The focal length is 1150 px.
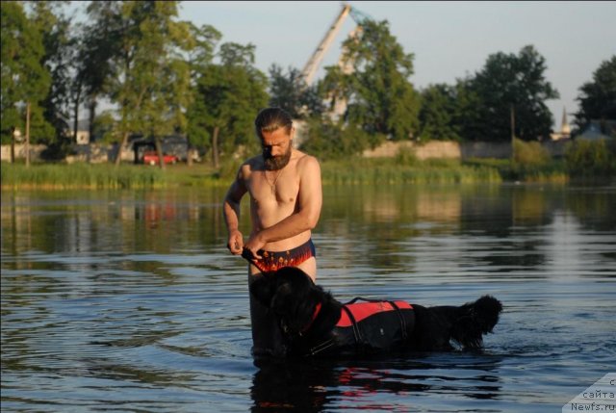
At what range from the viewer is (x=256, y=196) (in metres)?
9.39

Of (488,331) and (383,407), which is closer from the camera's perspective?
(383,407)

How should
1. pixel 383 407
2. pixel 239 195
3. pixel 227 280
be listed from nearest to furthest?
pixel 383 407
pixel 239 195
pixel 227 280

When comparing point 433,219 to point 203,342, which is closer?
point 203,342

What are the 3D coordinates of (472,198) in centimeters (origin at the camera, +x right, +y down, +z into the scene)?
(681, -32, 4788)

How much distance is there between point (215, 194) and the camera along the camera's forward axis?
56781 millimetres

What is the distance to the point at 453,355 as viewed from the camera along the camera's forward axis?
9758 millimetres

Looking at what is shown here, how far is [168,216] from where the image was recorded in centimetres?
3628

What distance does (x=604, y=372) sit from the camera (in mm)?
9078

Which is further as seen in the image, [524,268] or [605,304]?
[524,268]

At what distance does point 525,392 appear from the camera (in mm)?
8406

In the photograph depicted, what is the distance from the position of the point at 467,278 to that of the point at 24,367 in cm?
761

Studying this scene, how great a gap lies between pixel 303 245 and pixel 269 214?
38cm

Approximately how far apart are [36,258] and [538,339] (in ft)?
42.0

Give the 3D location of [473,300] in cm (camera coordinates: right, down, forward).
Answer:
(194, 111, 1356)

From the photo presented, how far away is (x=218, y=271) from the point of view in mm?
17766

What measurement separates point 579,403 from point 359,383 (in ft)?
5.59

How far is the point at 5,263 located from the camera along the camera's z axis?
2038 cm

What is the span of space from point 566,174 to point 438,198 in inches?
1231

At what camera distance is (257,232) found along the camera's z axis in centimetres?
927

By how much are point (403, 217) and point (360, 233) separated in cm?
748

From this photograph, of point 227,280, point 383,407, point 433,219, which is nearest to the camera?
point 383,407

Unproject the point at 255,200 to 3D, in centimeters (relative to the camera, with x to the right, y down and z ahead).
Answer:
(-43, -5, 942)
